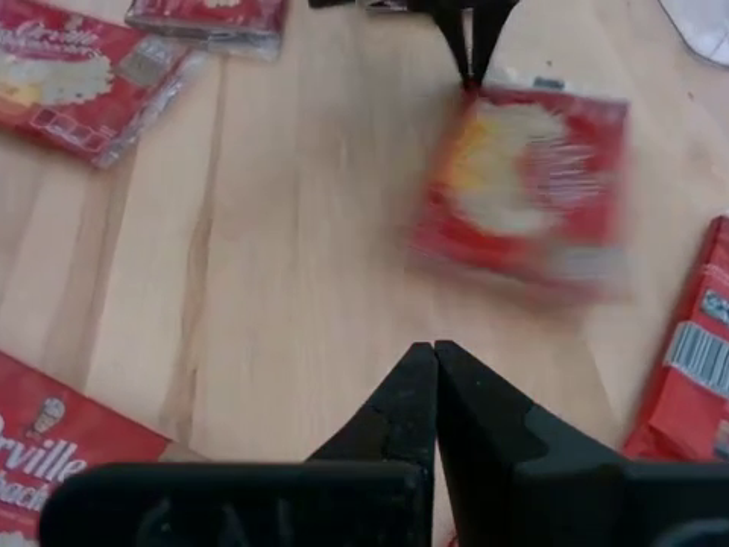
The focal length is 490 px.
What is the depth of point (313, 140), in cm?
29.3
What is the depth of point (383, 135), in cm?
29.8
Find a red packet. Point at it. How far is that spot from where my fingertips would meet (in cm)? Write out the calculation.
Where the fingertips would meet: pixel (430, 359), depth ~ 10.9 cm
Red packet: pixel (222, 25), depth ~ 32.7 cm
Ahead = object depth - fingertip depth = 32.7 - 10.9 = 21.8 cm
Right of the fingertips ~ -11.8 cm
Down from the fingertips ~ -18.6 cm
Straight-line distance = sqrt(ahead**2 + right**2 + down**2) = sqrt(21.8**2 + (-11.8)**2 + (-18.6)**2) = 31.0 cm
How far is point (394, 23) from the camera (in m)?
0.355
